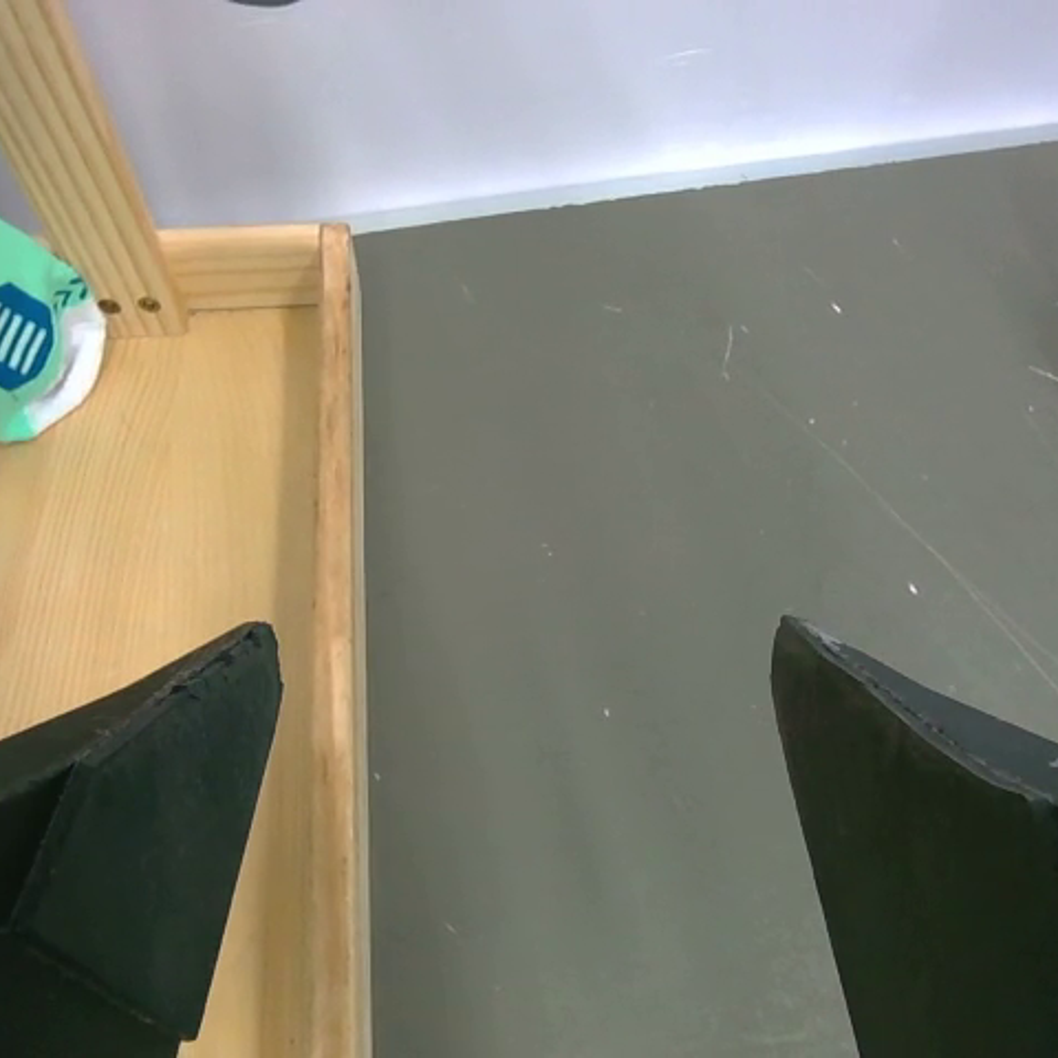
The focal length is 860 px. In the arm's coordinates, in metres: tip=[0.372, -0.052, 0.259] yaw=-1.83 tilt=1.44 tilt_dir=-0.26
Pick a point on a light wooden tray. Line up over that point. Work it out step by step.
Light wooden tray: at (188, 508)
Going straight down, the gripper lands at: (505, 893)
Error right in the image ≈ -0.161 m
Error up in the image ≈ 0.175 m
Image right, in the arm's axes = (cos(yaw), sin(yaw)) = (cos(-1.83), sin(-1.83)) = (-0.256, -0.967)
Image up, in the arm's axes = (-sin(yaw), cos(yaw)) = (0.967, -0.256)
Move = error right × image right + error up × image up = -0.161 × (-0.256, -0.967) + 0.175 × (0.967, -0.256) = (0.210, 0.111) m
New position = tip + move = (0.372, -0.052) + (0.210, 0.111) = (0.582, 0.059) m
Distance to move = √(0.210² + 0.111²) = 0.238 m
Lined up to begin with (within 0.02 m)? 0.238 ≥ 0.02, so no
